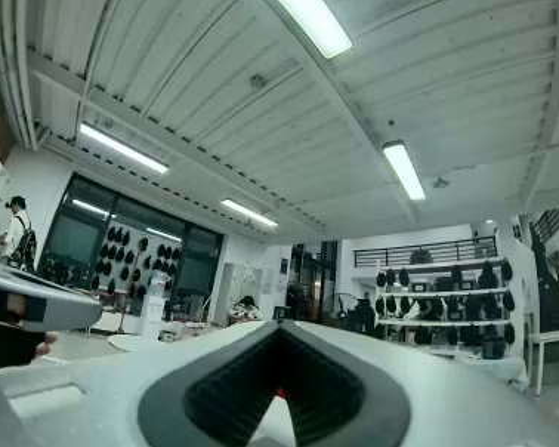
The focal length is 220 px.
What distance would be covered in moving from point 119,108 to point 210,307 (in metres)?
4.32

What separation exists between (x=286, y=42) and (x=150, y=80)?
1.43 meters

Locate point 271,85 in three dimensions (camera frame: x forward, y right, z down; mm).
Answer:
(1768, -71, -1219)

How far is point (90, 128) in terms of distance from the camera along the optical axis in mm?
1979

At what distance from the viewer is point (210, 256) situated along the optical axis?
206.94 inches

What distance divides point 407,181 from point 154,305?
4296 millimetres

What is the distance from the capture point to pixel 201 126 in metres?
2.37

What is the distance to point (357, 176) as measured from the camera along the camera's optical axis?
300.6cm

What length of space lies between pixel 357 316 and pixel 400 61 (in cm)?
429.8

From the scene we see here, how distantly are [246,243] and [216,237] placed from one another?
2.515 feet

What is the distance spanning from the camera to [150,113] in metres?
2.18

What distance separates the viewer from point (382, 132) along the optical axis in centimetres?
212.6

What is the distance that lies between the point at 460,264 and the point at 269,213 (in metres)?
3.46

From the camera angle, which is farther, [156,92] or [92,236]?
[92,236]

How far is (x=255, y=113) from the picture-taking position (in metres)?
2.12

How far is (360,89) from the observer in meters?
1.68

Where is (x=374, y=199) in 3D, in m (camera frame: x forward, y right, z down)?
(3.501, 1.572, -0.393)

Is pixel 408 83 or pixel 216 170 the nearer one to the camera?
pixel 408 83

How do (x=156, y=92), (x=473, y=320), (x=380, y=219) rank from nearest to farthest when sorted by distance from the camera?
(x=156, y=92)
(x=473, y=320)
(x=380, y=219)

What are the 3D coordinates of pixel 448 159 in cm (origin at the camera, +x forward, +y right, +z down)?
(230.4, 208.9, -77.2)

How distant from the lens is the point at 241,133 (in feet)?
8.04

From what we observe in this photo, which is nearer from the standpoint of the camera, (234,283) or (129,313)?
(129,313)

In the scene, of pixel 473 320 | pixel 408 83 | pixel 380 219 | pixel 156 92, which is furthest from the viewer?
pixel 380 219
